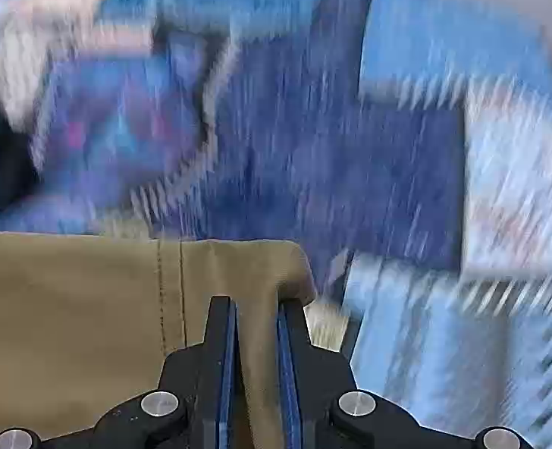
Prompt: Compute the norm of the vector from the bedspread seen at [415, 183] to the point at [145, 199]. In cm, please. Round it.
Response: About 19 cm.

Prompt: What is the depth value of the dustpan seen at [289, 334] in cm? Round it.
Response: No dustpan in view.

